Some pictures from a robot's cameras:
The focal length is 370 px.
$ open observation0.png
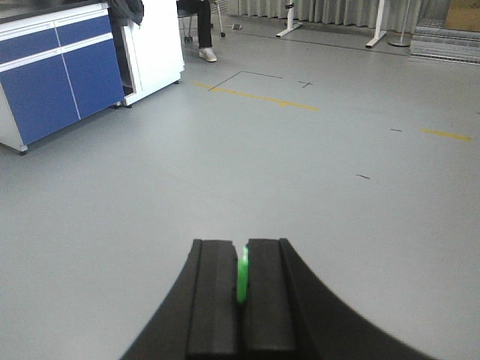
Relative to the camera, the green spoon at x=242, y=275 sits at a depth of 0.10 meters.
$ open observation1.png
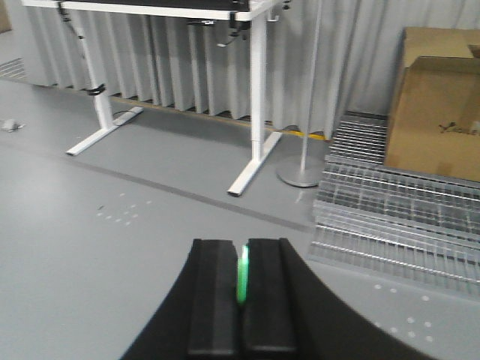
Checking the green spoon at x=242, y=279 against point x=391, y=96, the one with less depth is the green spoon at x=242, y=279.
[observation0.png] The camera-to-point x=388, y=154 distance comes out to 2.08 meters.
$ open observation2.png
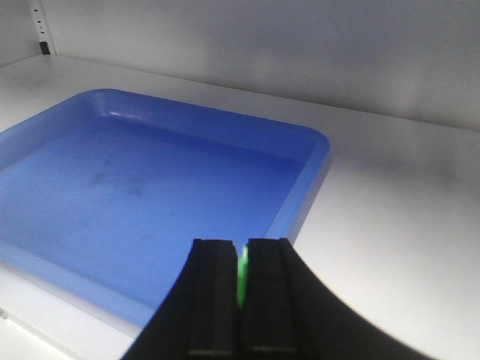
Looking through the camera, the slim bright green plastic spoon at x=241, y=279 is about 0.09 meters away.
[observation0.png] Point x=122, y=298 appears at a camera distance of 1.29 meters.
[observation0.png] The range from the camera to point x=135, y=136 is 2.32 meters.
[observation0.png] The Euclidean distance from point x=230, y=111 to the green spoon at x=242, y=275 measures 2.55 meters.
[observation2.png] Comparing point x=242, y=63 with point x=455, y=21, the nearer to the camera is point x=455, y=21.
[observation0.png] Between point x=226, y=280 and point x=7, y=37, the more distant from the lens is point x=7, y=37.
